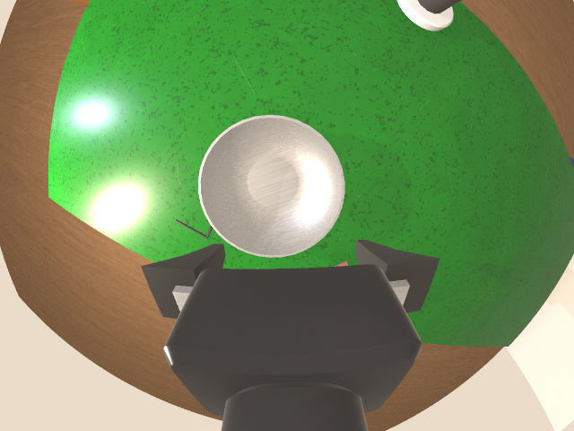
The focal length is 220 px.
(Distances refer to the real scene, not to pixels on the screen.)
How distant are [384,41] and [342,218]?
0.828 ft

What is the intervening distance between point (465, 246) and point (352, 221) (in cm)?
24.1

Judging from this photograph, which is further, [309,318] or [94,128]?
[94,128]

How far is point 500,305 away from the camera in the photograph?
39.0 centimetres

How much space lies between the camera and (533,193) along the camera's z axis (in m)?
0.273

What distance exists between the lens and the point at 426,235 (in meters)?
0.311

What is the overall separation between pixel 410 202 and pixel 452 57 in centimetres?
23.8

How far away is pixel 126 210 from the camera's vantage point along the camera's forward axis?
1.004 feet

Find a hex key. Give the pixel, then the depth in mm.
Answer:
[195, 231], 312 mm

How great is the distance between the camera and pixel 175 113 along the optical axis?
25.3cm

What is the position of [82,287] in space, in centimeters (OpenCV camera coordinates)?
(-219.1, 77.2, 160.6)

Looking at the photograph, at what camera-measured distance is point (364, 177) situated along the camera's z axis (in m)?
0.281

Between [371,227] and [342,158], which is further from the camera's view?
[371,227]

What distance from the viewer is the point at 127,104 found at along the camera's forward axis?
0.801 ft

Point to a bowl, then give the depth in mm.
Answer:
(271, 186), 285 mm

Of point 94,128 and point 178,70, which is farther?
point 94,128

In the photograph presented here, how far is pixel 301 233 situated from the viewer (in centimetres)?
28.2

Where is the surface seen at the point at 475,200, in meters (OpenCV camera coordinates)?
(0.320, -0.025, 0.286)

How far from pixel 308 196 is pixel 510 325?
0.882 m
